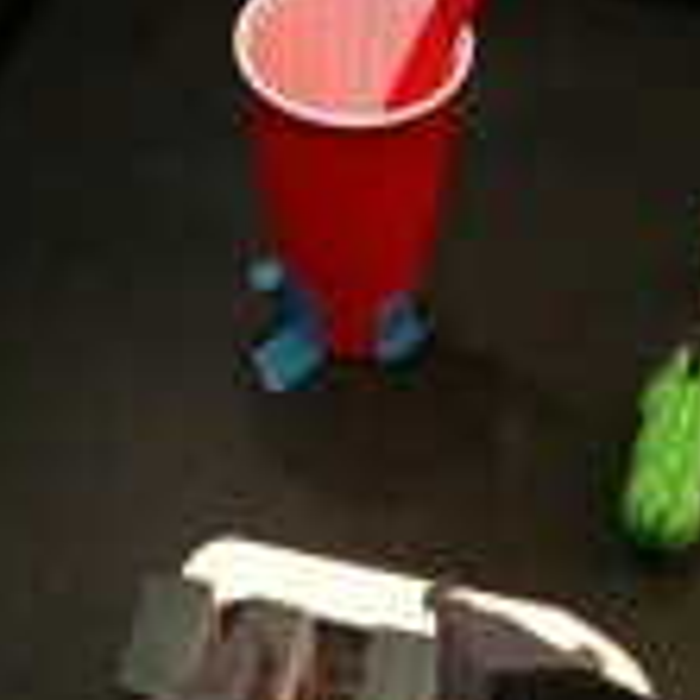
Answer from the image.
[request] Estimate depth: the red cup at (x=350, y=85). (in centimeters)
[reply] 49.3 cm
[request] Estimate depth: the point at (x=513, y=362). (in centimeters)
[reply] 47.7 cm
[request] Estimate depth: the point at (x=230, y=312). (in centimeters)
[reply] 50.4 cm
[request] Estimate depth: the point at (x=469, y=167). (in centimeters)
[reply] 56.0 cm
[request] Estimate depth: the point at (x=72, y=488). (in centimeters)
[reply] 44.4 cm
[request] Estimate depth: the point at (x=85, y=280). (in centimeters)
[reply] 52.1 cm
